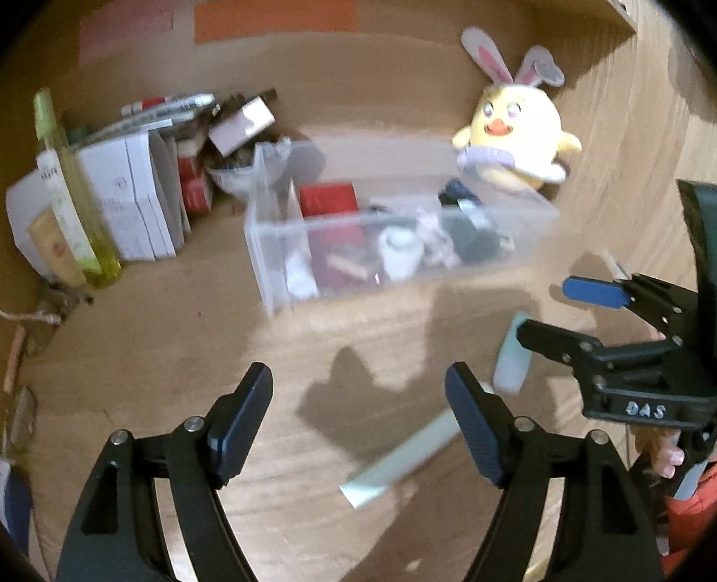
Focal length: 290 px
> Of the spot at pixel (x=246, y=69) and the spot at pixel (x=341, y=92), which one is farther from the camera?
spot at pixel (x=341, y=92)
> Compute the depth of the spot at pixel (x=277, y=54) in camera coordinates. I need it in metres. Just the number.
0.260
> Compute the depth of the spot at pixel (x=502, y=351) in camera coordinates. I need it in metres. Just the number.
0.183
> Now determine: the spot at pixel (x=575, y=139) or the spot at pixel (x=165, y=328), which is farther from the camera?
spot at pixel (x=575, y=139)
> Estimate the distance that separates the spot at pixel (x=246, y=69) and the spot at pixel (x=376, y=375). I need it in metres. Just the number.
0.381
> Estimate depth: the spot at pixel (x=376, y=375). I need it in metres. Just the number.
0.179
